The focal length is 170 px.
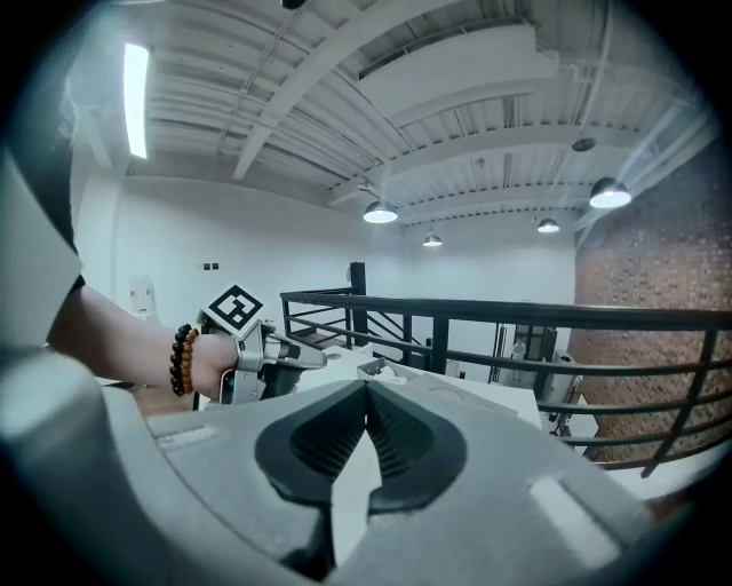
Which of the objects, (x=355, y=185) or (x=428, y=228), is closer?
(x=355, y=185)

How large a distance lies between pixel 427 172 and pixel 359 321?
120.02 inches

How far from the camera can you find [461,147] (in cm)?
177.4

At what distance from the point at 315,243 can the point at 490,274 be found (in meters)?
5.380

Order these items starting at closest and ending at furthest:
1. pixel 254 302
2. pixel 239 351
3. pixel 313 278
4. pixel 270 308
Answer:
pixel 239 351
pixel 254 302
pixel 270 308
pixel 313 278

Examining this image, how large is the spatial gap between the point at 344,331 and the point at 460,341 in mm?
6030

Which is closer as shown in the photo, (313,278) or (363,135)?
(363,135)

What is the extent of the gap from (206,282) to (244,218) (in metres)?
1.149

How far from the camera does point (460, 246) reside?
17.968 ft

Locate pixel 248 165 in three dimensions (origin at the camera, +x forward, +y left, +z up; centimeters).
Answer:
(177.4, 163.6, 181.1)

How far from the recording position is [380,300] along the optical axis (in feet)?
2.786

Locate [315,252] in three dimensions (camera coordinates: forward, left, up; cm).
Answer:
(338.2, 106.1, 89.7)

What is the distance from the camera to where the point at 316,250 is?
3392 millimetres

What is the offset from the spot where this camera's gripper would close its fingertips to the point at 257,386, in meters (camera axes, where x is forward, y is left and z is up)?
(0.072, 0.127, -0.057)

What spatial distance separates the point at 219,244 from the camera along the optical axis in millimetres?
2057

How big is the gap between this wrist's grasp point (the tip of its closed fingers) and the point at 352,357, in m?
0.650

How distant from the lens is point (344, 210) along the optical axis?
12.806 ft

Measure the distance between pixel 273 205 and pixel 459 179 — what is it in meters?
3.650

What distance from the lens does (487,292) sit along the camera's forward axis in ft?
16.751

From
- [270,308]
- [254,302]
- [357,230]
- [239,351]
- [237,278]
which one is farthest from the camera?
[357,230]

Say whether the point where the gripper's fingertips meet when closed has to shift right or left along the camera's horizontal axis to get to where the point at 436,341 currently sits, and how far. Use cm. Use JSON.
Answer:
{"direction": "right", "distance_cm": 30.5}

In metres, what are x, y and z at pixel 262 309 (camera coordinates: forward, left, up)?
(0.210, 0.139, -0.017)

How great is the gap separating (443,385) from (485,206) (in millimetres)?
5857

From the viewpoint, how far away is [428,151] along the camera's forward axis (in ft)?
6.812

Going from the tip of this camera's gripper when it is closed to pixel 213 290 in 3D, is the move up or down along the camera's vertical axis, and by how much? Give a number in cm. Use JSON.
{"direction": "up", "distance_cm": 14.6}

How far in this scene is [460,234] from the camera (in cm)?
540.8
